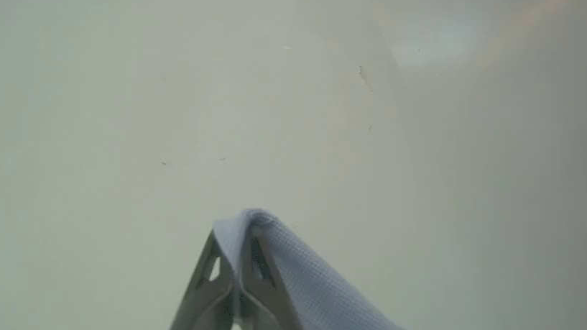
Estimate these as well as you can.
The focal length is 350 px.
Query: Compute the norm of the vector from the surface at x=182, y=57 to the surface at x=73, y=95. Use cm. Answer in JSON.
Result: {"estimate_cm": 15.2}
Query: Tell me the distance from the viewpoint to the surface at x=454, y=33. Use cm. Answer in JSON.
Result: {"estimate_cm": 71.8}
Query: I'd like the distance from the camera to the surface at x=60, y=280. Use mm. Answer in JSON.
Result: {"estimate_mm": 367}
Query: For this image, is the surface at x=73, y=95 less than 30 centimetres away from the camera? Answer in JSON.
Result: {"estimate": false}
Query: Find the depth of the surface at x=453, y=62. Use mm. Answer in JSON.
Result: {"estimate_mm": 719}
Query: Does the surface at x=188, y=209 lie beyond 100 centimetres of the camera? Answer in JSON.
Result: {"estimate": false}
